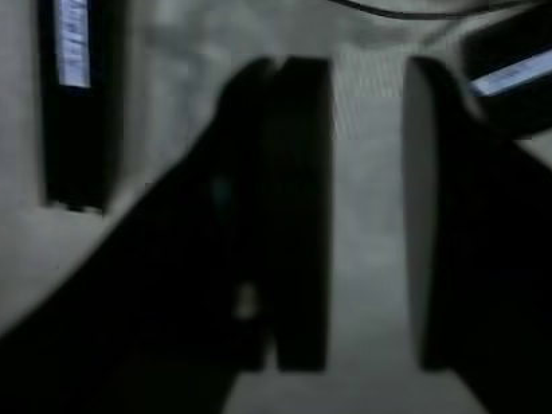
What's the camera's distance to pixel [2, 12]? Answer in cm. I'd estimate 62 cm.
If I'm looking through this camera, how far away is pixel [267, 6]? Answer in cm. Its depth is about 56 cm.
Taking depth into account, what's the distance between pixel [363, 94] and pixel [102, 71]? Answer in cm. My estimate is 20 cm.
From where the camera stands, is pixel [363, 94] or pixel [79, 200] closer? Looks like pixel [363, 94].
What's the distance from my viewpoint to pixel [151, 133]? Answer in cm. 64 cm, roughly.
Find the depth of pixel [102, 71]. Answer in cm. 60 cm from the camera.
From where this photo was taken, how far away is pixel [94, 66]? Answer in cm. 60 cm.
